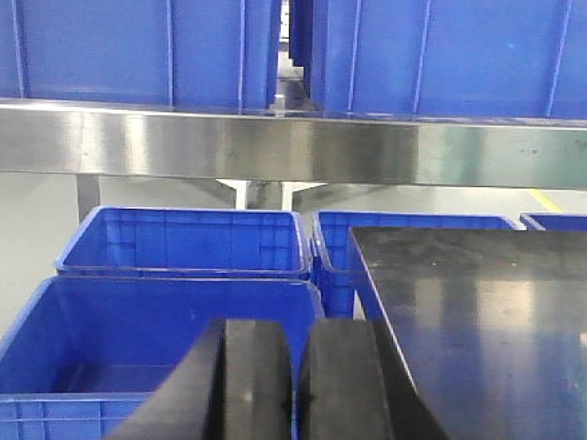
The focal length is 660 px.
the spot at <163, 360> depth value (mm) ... 1045
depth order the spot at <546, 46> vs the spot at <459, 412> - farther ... spot at <546, 46>
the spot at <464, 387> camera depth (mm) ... 382
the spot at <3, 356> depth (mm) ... 788
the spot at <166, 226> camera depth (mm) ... 1292
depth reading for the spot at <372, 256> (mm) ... 559
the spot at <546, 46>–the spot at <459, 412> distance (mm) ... 423
